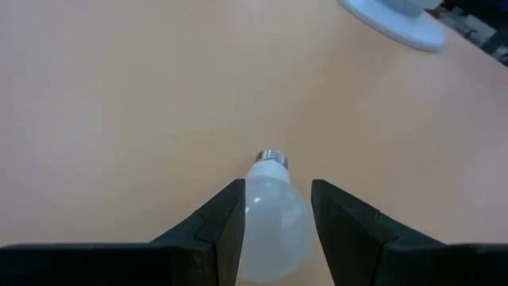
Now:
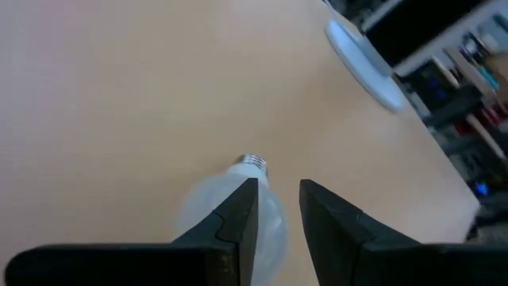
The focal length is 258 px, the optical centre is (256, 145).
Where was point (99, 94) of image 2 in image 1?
[139, 138]
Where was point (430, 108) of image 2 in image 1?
[494, 25]
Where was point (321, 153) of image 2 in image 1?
[353, 125]
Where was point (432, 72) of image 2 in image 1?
out of view
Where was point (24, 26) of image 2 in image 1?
[76, 104]
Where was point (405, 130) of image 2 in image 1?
[456, 67]
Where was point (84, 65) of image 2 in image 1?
[123, 118]
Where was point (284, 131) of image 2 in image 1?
[309, 115]
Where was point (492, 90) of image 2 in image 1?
out of view
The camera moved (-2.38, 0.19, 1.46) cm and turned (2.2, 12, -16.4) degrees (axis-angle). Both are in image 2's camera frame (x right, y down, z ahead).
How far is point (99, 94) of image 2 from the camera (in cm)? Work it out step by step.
Same point in image 1: (139, 138)
Lens distortion: small
Corrected for the turn = (139, 138) rotated by (-2.2, -12, 16.4) degrees = (74, 102)
Shift in x = 74 - 99 = -25 px
Pixels from centre = 74 - 256 = -182 px
Depth = (focal length * move right - pixels from centre * move ahead) / shift = (258 * (-2.38) - (-182) * 1.46) / (-25) = (-614.04 - (-265.72)) / (-25) = -348.32 / (-25) = 13.9 cm
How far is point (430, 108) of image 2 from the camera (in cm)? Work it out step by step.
Same point in image 1: (494, 25)
Lens distortion: small
Corrected for the turn = (494, 25) rotated by (-2.2, -12, 16.4) degrees = (425, 107)
Shift in x = 425 - 430 = -5 px, too small to triangulate
Depth by eye ~ 208.4 cm
